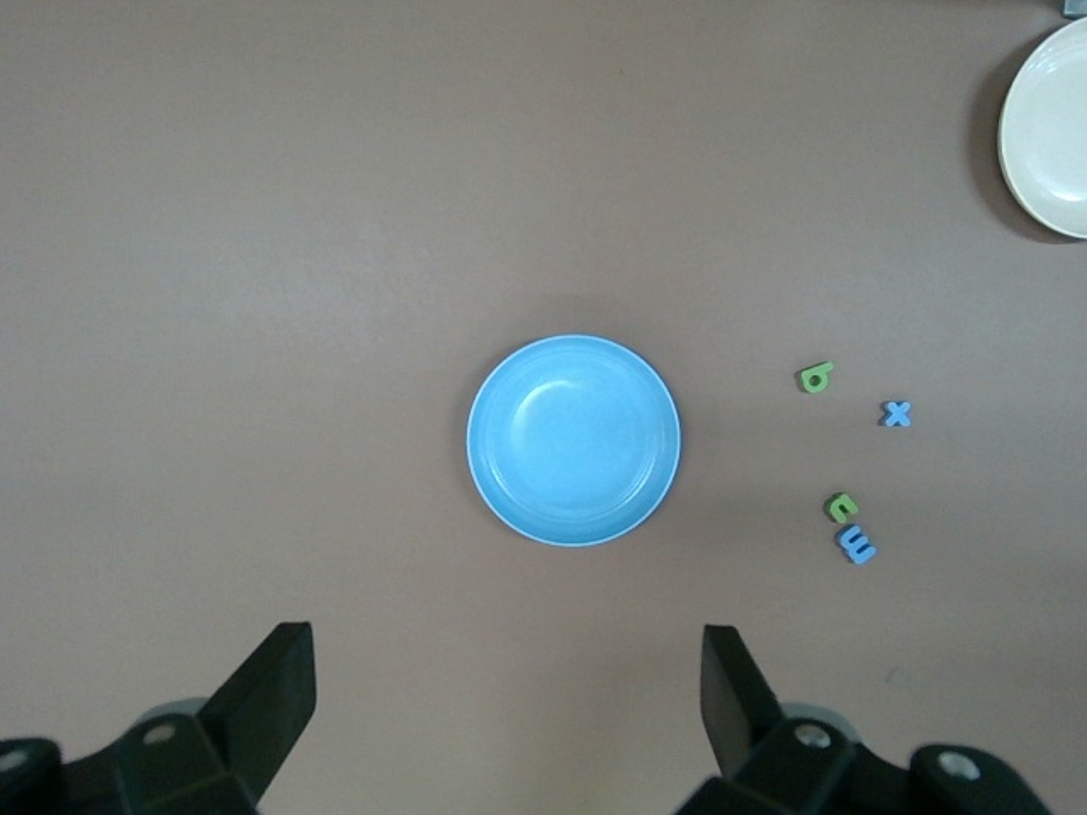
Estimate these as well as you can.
Ignore everything else; how wide is the blue plate?
(a) 199 mm
(b) 127 mm
(c) 313 mm
a
